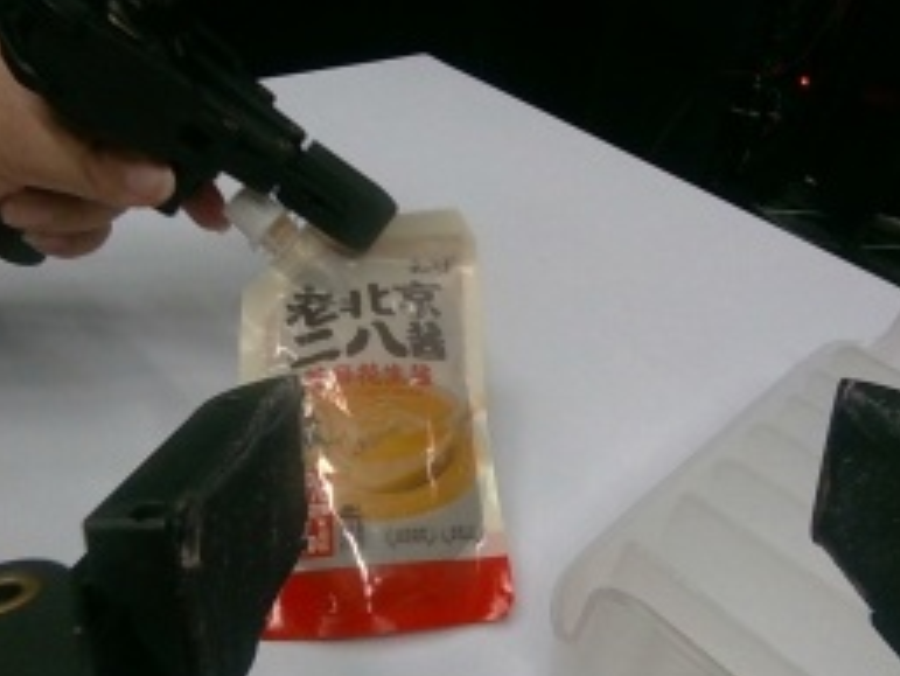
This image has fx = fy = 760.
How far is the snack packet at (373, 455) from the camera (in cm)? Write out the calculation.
Physical span: about 14.1 cm
Edge pixels: (354, 260), (392, 632)
Apparent span = sqrt((392 - 354)^2 + (632 - 260)^2) = 374 px
Distance = focal length * physical span / apparent span = 760 * 14.1 / 374 = 28.7 cm
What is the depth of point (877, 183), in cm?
193.5
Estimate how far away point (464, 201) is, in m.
0.50
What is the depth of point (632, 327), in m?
0.41
